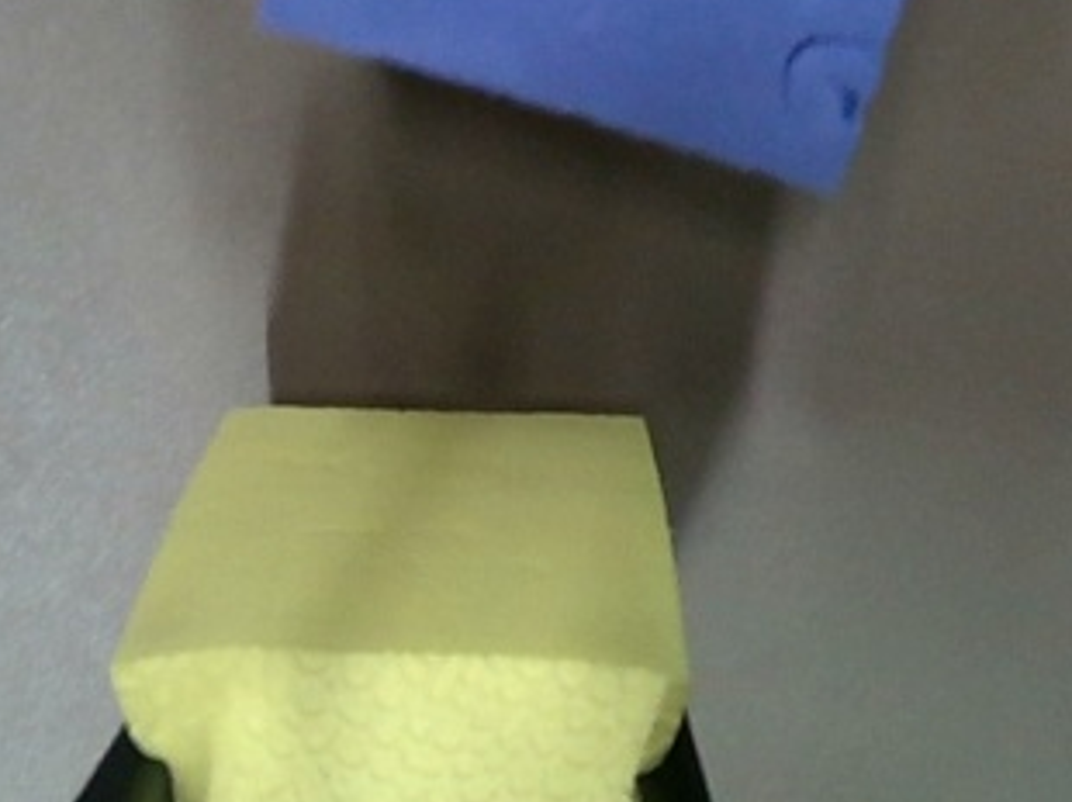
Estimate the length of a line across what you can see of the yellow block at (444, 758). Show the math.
Physical size ≈ 5.1 cm
Edges: (164, 758), (655, 758)
Apparent size = 655 − 164 = 491 px
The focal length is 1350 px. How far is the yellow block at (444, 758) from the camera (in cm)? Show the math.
Distance = focal length × physical size / apparent size = 1350 × 5.1 / 491 = 14.0 cm
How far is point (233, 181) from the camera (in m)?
0.190
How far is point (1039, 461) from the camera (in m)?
0.219
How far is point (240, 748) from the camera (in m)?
0.135
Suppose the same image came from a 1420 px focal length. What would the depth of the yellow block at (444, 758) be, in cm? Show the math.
Distance = focal length × physical size / apparent size = 1420 × 5.1 / 491 = 14.7 cm
